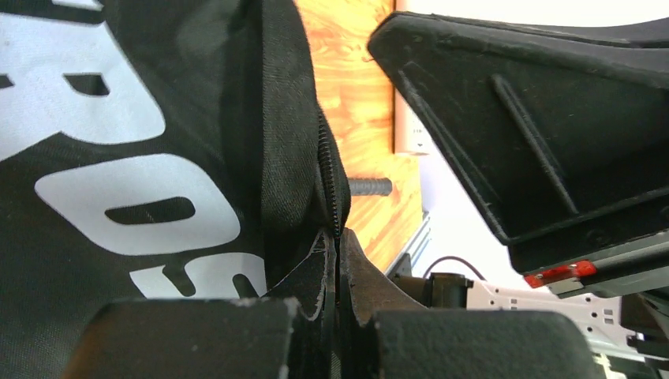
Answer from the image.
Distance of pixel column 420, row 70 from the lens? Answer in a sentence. That's 0.100 metres.
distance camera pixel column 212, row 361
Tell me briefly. Close to 0.030 metres.
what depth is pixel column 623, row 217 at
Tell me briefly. 0.097 metres.
